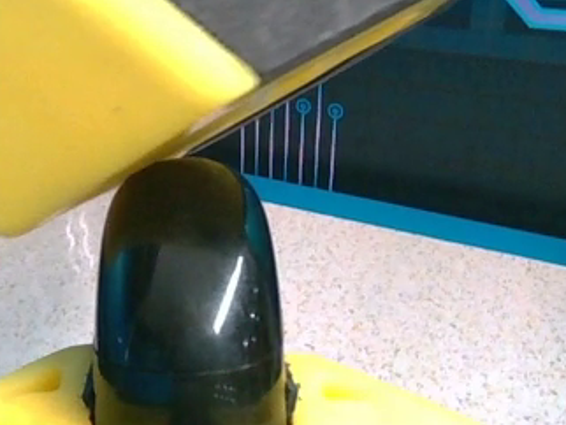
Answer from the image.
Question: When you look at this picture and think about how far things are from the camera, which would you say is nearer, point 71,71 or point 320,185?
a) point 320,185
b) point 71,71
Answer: b

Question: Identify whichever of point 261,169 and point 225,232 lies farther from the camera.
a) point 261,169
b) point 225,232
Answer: a

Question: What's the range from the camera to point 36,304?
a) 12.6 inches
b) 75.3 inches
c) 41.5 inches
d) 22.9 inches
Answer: d

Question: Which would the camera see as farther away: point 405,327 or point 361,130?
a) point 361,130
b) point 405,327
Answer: a

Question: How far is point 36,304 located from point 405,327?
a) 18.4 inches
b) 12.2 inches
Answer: b

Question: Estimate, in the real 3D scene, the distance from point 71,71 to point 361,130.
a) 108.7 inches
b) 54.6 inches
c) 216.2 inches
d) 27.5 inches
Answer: d

